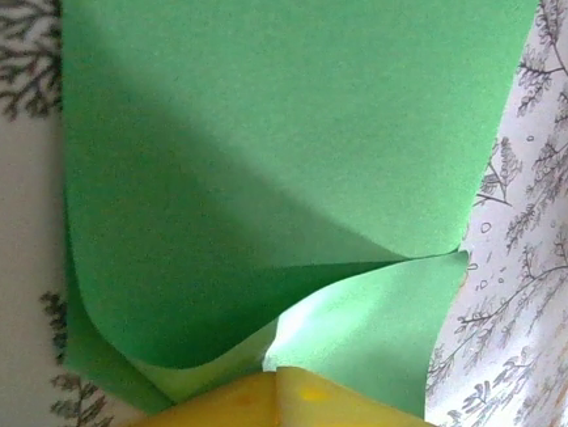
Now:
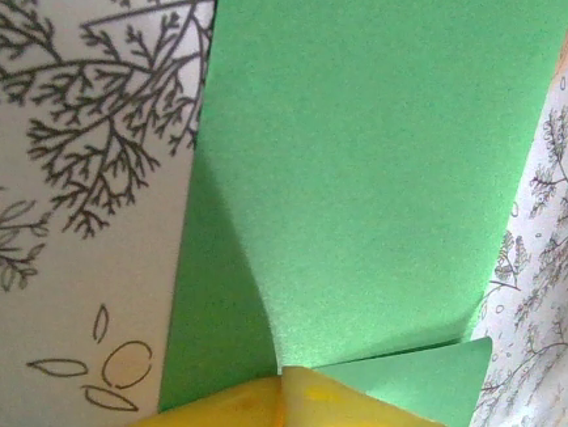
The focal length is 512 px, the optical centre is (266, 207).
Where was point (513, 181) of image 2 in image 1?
[492, 64]
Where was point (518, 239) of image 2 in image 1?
[505, 141]
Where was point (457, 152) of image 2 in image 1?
[406, 16]
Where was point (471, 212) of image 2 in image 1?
[436, 103]
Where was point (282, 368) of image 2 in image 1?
moved
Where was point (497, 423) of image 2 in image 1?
[493, 356]
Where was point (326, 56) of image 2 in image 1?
out of view
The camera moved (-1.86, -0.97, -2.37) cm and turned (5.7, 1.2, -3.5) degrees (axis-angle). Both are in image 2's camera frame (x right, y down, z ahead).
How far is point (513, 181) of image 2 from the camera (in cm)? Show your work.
Match in image 1: (492, 64)
Lens distortion: small
Without the rotation = (492, 64) rotated by (-5.7, -1.2, 3.5) degrees = (481, 132)
Shift in y = 132 - 181 = -49 px
Pixels from centre = 132 - 207 = -75 px
Depth = (focal length * move down - pixels from centre * move ahead) / shift = (512 * (-0.97) - (-75) * (-2.37)) / (-49) = (-496.64 - 177.75) / (-49) = -674.39 / (-49) = 13.8 cm
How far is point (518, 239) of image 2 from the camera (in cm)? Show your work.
Match in image 1: (505, 141)
Lens distortion: small
Without the rotation = (505, 141) rotated by (-5.7, -1.2, 3.5) degrees = (493, 207)
Shift in y = 207 - 239 = -32 px
Pixels from centre = 207 - 207 = 0 px
Depth = (focal length * move down - pixels from centre * move ahead) / shift = (512 * (-0.97) - 0 * (-2.37)) / (-32) = (-496.64 - 0) / (-32) = -496.64 / (-32) = 15.5 cm
